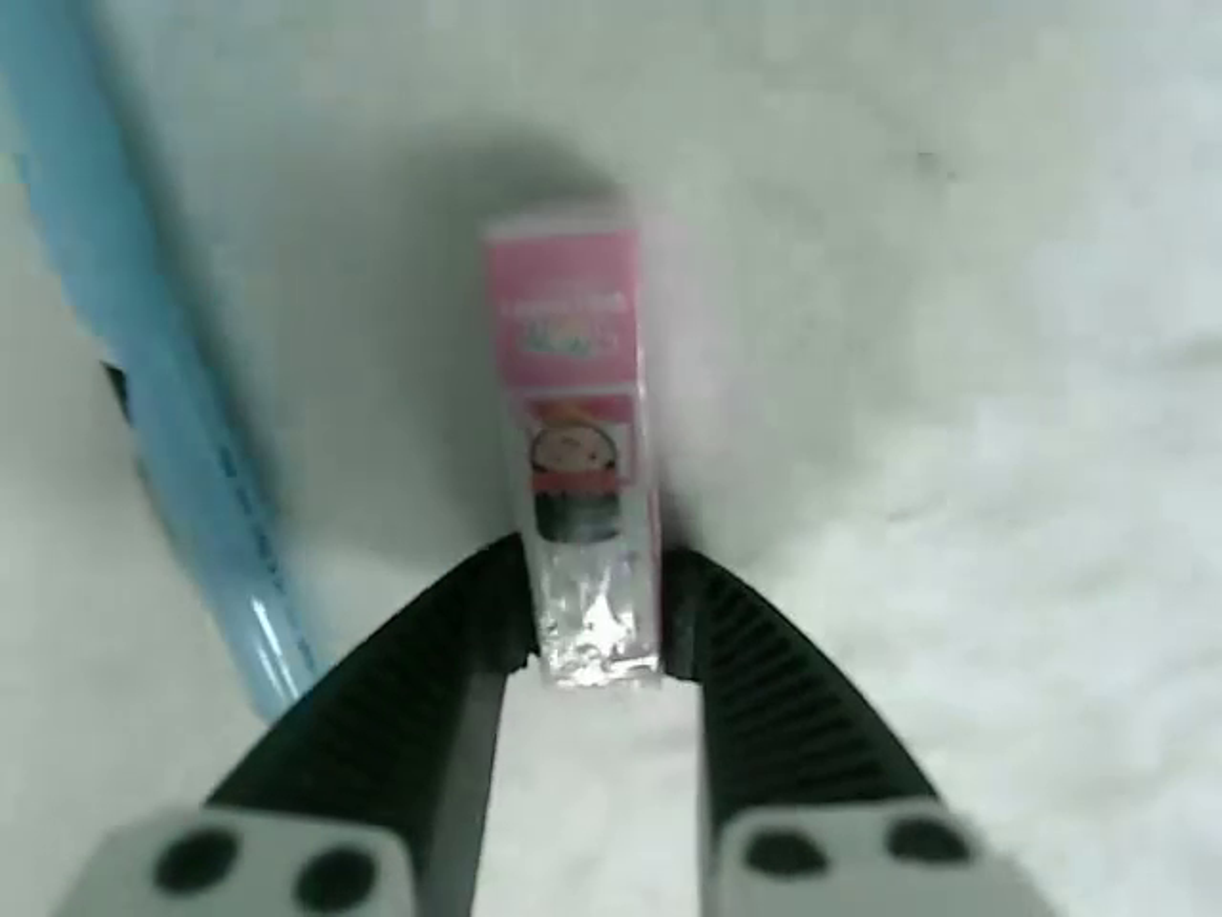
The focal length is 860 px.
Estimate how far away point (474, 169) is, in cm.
10.8
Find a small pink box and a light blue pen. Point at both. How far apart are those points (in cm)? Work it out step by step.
Small pink box: pixel (568, 365), depth: about 10.2 cm
Light blue pen: pixel (155, 365), depth: about 11.9 cm
Offset in the image plane: about 5.8 cm
Depth offset = 11.9 - 10.2 = 1.7 cm
Straight-line distance = sqrt(offset in the image plane^2 + depth offset^2) = sqrt(5.8^2 + 1.7^2) = 6.0 cm
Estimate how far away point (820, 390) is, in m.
0.12
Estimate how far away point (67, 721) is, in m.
0.15
